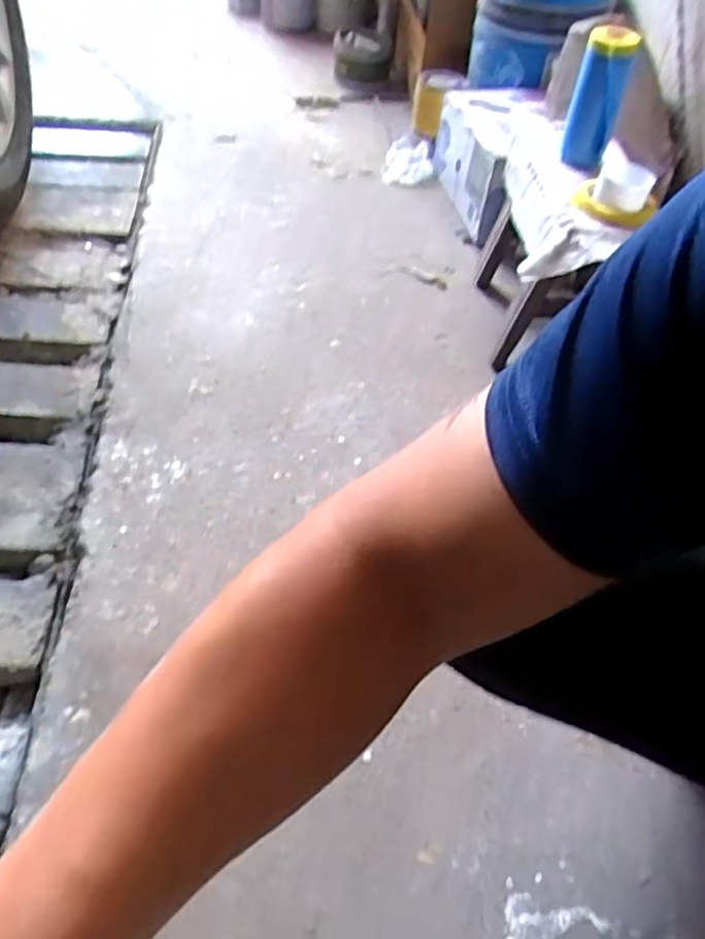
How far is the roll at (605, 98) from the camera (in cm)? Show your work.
Edges: (619, 25), (574, 169)
Physical span ~ 19.7 cm
Span in pixels = sqrt((619 - 574)**2 + (169 - 25)**2) = 151 px
Focal length ~ 700 px
Depth = focal length * physical span / span in pixels = 700 * 19.7 / 151 = 91.3 cm
